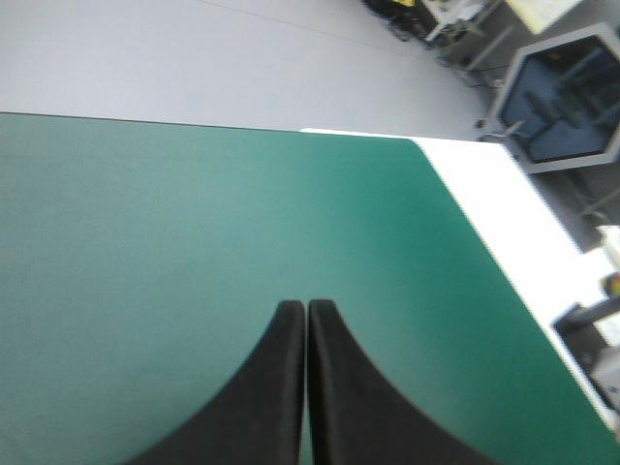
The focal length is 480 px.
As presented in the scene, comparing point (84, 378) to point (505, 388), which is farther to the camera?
point (505, 388)

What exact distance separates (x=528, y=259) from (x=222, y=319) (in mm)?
992

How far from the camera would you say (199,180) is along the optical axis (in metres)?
0.549

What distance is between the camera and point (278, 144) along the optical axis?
2.227 feet

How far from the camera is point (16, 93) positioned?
4.371ft

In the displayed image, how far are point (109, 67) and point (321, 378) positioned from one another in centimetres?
173.2

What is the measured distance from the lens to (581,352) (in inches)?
41.32

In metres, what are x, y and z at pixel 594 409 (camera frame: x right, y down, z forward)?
(0.451, 0.315, 0.758)

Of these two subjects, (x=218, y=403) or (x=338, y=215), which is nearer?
(x=218, y=403)

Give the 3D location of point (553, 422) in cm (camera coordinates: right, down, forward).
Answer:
(34.4, 29.8, 67.4)

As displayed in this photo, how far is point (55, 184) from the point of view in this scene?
0.441 meters

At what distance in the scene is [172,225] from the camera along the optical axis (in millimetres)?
491

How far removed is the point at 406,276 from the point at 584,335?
65.7 centimetres

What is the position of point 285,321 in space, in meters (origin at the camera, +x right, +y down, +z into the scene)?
(-0.005, 0.024, 0.104)

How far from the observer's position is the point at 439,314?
2.183 ft

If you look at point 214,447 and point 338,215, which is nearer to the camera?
point 214,447

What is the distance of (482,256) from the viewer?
0.842 m

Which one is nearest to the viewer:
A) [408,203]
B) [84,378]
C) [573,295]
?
[84,378]

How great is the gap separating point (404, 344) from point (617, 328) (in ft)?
2.785

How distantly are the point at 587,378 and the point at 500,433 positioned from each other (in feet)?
1.726

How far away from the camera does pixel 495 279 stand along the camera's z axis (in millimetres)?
819

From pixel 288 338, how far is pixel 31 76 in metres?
1.575

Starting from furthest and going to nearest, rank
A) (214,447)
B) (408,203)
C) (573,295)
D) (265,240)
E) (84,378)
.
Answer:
1. (573,295)
2. (408,203)
3. (265,240)
4. (84,378)
5. (214,447)
